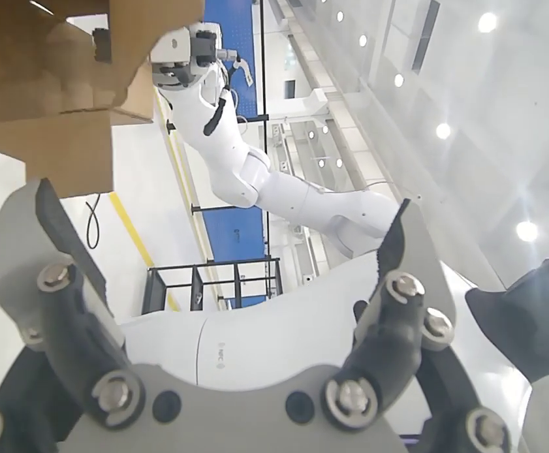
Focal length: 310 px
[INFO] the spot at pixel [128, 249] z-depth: 217.5 cm
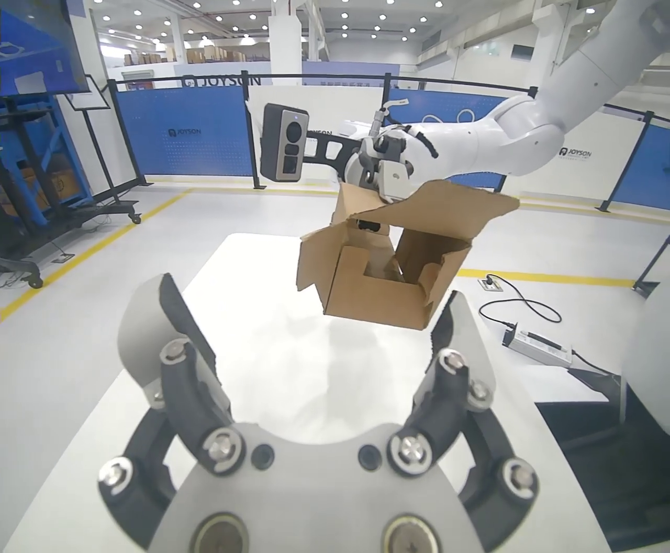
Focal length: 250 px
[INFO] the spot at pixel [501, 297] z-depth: 149.2 cm
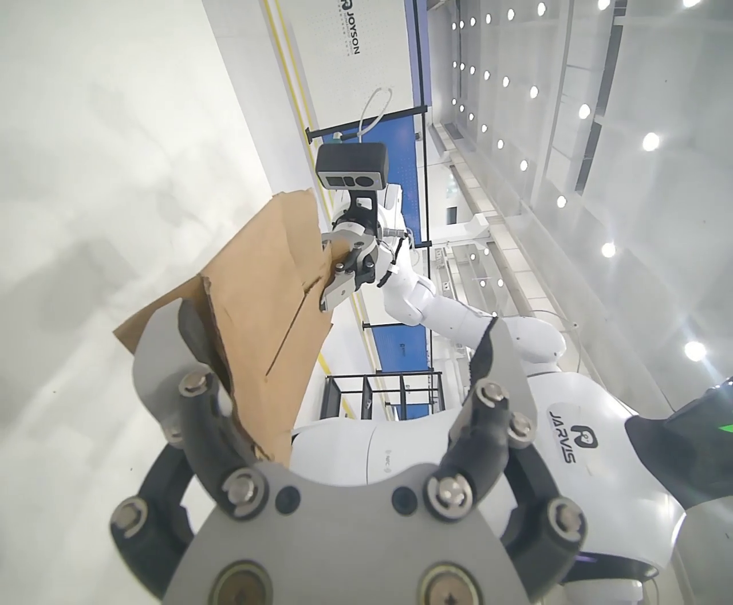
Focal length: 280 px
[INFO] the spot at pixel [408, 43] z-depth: 215.5 cm
